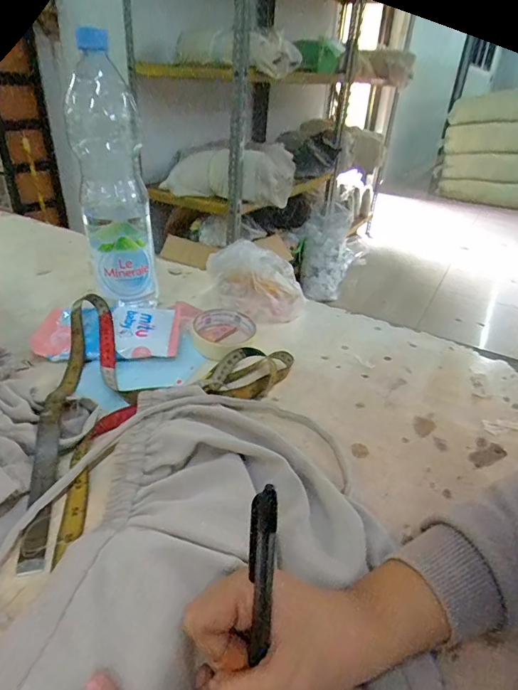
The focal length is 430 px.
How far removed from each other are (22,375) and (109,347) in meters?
0.108

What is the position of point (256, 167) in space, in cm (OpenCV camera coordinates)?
(-0.9, -66.5, 159.9)

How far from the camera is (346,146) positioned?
96.91 inches

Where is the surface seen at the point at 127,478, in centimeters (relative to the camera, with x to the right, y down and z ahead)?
(-10.9, 11.1, 35.6)

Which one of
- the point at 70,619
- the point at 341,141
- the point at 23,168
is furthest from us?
the point at 341,141

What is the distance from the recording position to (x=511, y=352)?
219.2cm

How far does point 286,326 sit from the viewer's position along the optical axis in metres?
0.604

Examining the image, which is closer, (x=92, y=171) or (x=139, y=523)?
(x=139, y=523)

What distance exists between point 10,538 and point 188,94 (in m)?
1.613

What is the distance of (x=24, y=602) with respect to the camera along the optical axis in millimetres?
287

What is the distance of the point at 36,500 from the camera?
1.143ft

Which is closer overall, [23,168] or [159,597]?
[159,597]

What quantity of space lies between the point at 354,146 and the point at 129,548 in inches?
107.18

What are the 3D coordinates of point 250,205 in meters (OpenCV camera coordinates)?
(-0.034, -0.541, 1.652)

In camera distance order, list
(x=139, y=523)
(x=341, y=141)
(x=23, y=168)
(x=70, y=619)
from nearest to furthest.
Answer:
1. (x=70, y=619)
2. (x=139, y=523)
3. (x=23, y=168)
4. (x=341, y=141)

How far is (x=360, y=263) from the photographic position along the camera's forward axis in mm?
2616

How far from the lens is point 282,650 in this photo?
0.222m

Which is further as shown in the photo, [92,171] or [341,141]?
[341,141]

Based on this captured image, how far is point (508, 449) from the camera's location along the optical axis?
1.401 ft

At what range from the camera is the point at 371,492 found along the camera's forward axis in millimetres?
378

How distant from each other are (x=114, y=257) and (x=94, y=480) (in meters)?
0.298

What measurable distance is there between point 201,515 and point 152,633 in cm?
7.7

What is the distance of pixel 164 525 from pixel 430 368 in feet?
1.236
